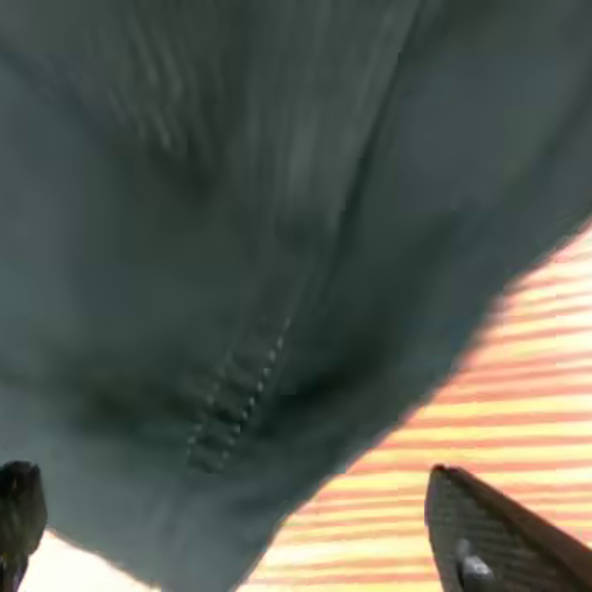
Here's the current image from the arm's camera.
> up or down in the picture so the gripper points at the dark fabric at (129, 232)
up
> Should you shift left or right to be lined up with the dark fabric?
left
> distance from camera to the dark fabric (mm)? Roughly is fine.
roughly 127 mm
